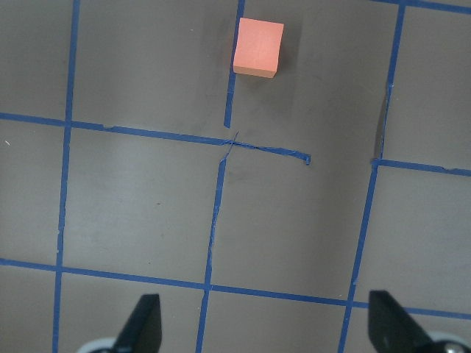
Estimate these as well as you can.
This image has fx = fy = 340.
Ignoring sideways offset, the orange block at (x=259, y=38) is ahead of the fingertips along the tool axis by 32cm.
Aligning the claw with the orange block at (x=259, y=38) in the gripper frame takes 2cm to the right and 21cm up.
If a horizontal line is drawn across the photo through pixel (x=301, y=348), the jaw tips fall above it.
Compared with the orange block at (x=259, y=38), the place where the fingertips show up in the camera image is lower.
